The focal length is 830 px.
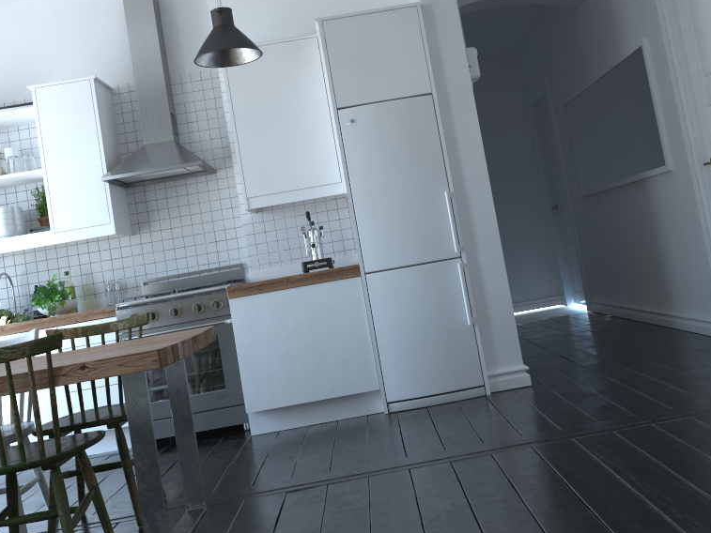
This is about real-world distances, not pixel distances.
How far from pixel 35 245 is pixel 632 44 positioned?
4381 millimetres

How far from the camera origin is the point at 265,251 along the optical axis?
220 inches

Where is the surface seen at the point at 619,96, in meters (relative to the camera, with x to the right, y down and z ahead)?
(2.08, -1.34, 6.35)

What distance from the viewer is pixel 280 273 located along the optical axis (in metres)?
5.57

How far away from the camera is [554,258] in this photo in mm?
9681

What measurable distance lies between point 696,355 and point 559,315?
3.87 m

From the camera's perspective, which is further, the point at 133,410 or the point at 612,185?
the point at 612,185

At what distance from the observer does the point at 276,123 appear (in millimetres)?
5195

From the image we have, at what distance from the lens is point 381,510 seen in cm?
304

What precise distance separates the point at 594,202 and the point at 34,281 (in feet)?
16.0

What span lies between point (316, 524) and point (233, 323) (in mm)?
2023

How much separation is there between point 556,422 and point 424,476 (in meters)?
0.83

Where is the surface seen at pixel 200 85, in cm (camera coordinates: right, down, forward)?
(-108, -126, 572)

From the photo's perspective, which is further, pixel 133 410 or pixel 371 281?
pixel 371 281

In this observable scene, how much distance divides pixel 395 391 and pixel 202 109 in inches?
94.1

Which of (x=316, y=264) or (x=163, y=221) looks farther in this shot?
(x=163, y=221)

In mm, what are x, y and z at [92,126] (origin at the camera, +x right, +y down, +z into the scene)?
(-1697, -909, 5348)

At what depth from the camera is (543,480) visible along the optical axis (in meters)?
3.03

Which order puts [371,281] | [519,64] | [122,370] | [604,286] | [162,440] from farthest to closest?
[519,64] > [604,286] > [162,440] > [371,281] > [122,370]

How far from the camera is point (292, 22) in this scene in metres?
5.57

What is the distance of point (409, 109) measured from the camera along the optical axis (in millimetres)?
4845

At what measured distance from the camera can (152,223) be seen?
572 cm

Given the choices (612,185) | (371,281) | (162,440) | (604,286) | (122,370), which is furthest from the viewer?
(604,286)
